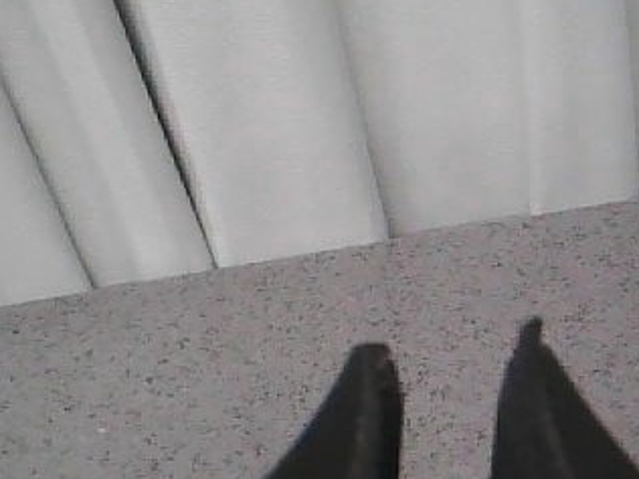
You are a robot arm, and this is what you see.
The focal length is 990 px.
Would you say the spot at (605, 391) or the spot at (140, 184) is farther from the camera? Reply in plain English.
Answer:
Farther: the spot at (140, 184)
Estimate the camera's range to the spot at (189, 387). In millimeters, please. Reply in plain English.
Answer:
541 millimetres.
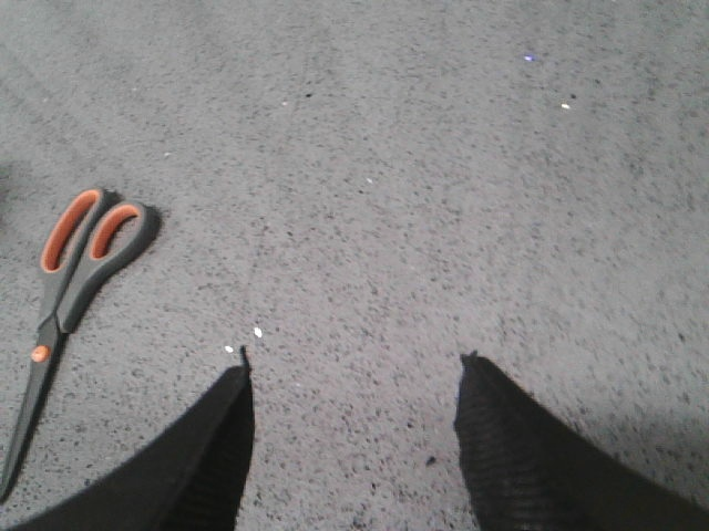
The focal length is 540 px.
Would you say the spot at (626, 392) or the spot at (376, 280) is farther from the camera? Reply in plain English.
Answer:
Farther: the spot at (376, 280)
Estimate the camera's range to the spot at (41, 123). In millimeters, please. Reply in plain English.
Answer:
466 millimetres.
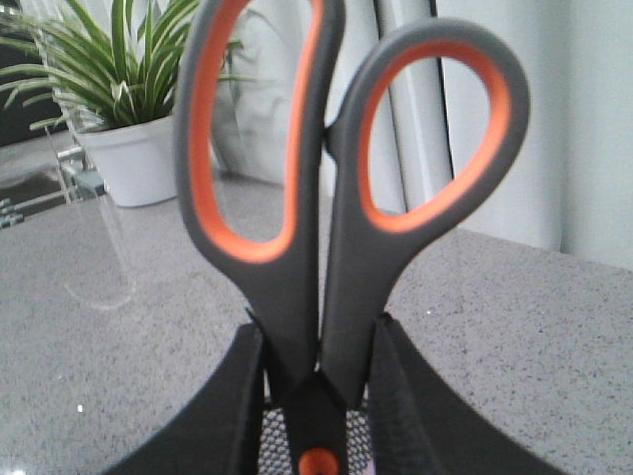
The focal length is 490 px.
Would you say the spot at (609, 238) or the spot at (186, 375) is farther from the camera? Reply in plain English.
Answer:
Farther: the spot at (609, 238)
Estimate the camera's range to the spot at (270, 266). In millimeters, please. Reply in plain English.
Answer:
113 millimetres.
